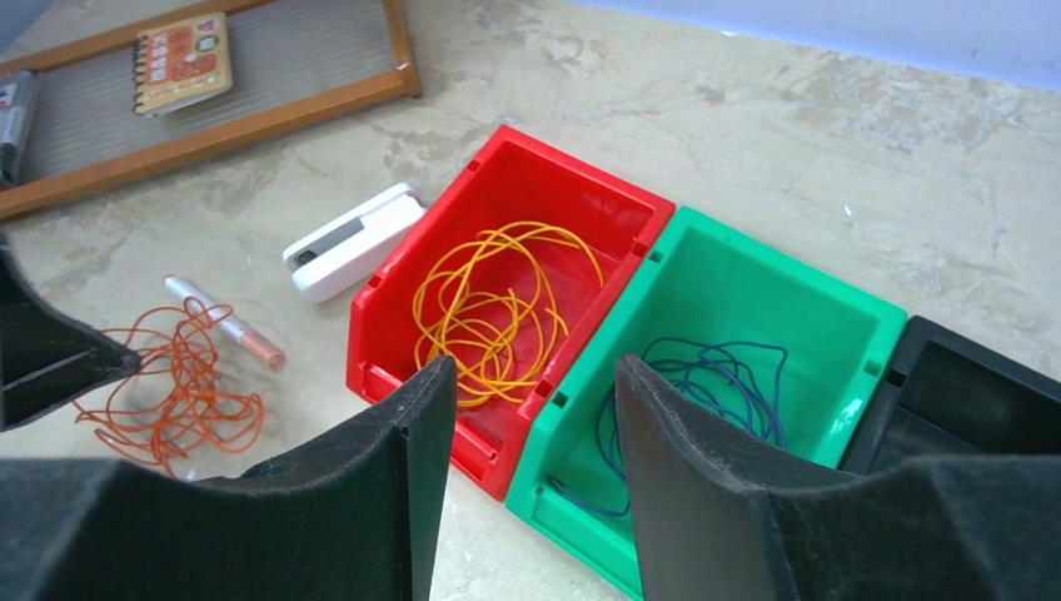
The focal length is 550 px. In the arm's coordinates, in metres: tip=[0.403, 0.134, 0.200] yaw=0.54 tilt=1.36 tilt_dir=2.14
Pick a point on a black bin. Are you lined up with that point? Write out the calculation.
Black bin: pixel (976, 401)
Where the gripper would land if it went straight down: (582, 477)
Offset right in the picture ≈ 0.194 m
Offset up in the picture ≈ 0.022 m
Picture right, in the arm's axes = (cos(yaw), sin(yaw)) = (cos(0.54), sin(0.54)) = (0.858, 0.514)
Picture up, in the arm's axes = (-sin(yaw), cos(yaw)) = (-0.514, 0.858)
Move = offset right × picture right + offset up × picture up = 0.194 × (0.858, 0.514) + 0.022 × (-0.514, 0.858) = (0.155, 0.119) m
Target = tip + move = (0.403, 0.134) + (0.155, 0.119) = (0.558, 0.253) m
Length of the move = √(0.155² + 0.119²) = 0.195 m
Lined up (within 0.02 m)? 0.195 ≥ 0.02, so no
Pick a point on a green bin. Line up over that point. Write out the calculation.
Green bin: pixel (826, 301)
Where the gripper would land if it went straight down: (582, 477)
Offset right in the picture ≈ 0.127 m
Offset up in the picture ≈ 0.067 m
Picture right, in the arm's axes = (cos(yaw), sin(yaw)) = (cos(0.54), sin(0.54)) = (0.858, 0.514)
Picture up, in the arm's axes = (-sin(yaw), cos(yaw)) = (-0.514, 0.858)
Move = offset right × picture right + offset up × picture up = 0.127 × (0.858, 0.514) + 0.067 × (-0.514, 0.858) = (0.075, 0.123) m
Target = tip + move = (0.403, 0.134) + (0.075, 0.123) = (0.478, 0.257) m
Length of the move = √(0.075² + 0.123²) = 0.144 m
Lined up to begin with (within 0.02 m)? 0.144 ≥ 0.02, so no
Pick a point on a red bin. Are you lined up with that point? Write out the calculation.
Red bin: pixel (401, 294)
Where the gripper would land if it went straight down: (582, 477)
Offset right in the picture ≈ -0.096 m
Offset up in the picture ≈ 0.093 m
Picture right, in the arm's axes = (cos(yaw), sin(yaw)) = (cos(0.54), sin(0.54)) = (0.858, 0.514)
Picture up, in the arm's axes = (-sin(yaw), cos(yaw)) = (-0.514, 0.858)
Move = offset right × picture right + offset up × picture up = -0.096 × (0.858, 0.514) + 0.093 × (-0.514, 0.858) = (-0.130, 0.030) m
Target = tip + move = (0.403, 0.134) + (-0.130, 0.030) = (0.273, 0.164) m
Length of the move = √((-0.130)² + 0.030²) = 0.133 m
Lined up (within 0.02 m)? 0.133 ≥ 0.02, so no
